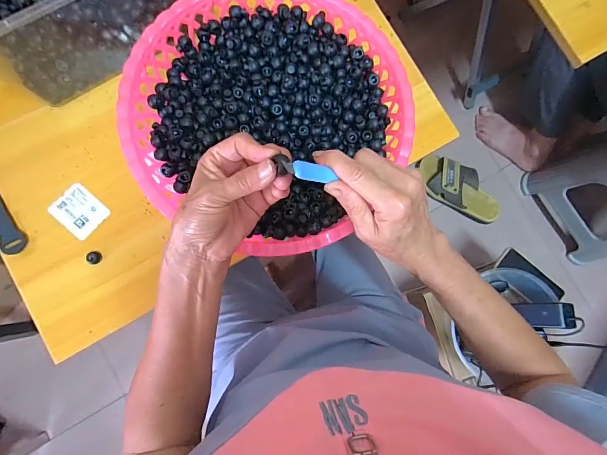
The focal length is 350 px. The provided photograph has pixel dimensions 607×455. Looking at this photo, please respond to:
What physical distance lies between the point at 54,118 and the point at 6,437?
2.925 feet

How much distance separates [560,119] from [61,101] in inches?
41.08

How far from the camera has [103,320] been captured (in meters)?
0.43

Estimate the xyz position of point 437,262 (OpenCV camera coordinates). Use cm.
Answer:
(12.1, 3.2, 30.7)

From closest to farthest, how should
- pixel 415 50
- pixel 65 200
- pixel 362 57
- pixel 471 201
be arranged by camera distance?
pixel 362 57 < pixel 65 200 < pixel 471 201 < pixel 415 50

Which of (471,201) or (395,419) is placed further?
(471,201)

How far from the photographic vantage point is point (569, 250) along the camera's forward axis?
3.140ft

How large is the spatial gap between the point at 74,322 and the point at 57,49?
1.069 feet

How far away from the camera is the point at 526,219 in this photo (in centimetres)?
102.8

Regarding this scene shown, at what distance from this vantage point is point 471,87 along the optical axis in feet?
3.18

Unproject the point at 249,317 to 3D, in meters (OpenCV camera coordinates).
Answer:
(-0.082, 0.141, 0.536)

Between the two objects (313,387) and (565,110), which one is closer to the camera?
(313,387)

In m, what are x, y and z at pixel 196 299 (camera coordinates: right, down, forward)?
(-0.090, 0.062, 0.297)

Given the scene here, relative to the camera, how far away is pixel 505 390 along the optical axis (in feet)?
1.17

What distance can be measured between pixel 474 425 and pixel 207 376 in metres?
0.23

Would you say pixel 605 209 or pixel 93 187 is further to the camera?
pixel 605 209

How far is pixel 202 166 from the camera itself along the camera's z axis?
0.955ft

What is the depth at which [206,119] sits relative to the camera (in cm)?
40.3

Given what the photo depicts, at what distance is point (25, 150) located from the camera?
455 mm

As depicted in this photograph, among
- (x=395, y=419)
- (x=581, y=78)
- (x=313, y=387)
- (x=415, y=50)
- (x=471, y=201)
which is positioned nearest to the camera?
(x=395, y=419)

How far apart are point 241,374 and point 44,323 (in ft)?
0.80

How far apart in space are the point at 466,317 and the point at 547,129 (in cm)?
82.3

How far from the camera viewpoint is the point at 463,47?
1020 millimetres
